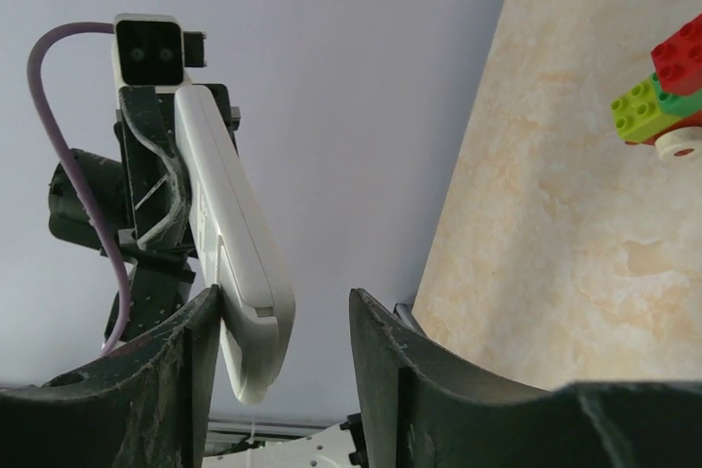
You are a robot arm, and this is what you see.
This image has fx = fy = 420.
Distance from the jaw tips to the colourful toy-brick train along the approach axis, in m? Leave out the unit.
0.162
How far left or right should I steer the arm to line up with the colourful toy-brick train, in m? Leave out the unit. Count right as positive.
0.246
